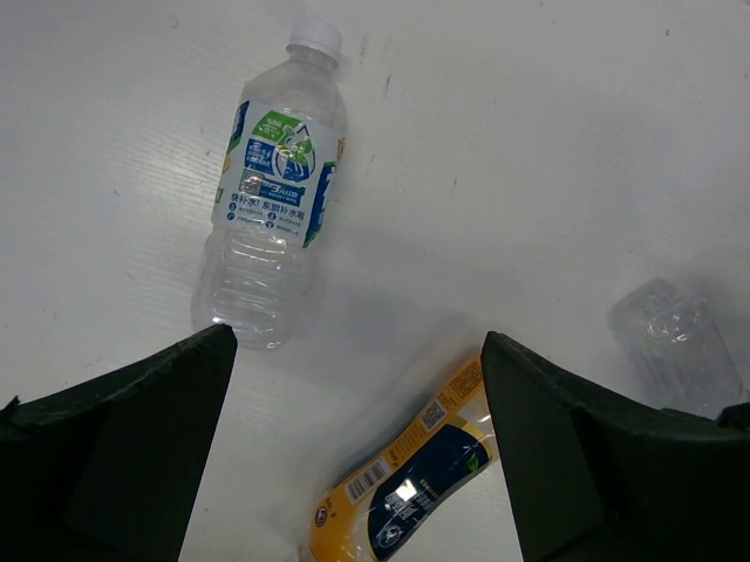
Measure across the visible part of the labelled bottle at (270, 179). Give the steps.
True size ≈ 6.0 cm
Endpoints: (223, 168), (328, 194)
Apparent size = √((328 - 223)² + (194 - 168)²) = 108 px
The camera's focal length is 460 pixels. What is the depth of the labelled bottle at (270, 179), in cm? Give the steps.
Depth = focal length · true size / apparent size = 460 · 6.0 / 108 = 25.6 cm
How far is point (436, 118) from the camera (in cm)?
32.8
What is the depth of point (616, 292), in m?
0.375
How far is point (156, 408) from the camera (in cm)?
9.8
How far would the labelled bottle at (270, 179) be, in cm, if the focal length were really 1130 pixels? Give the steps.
Depth = focal length · true size / apparent size = 1130 · 6.0 / 108 = 62.8 cm
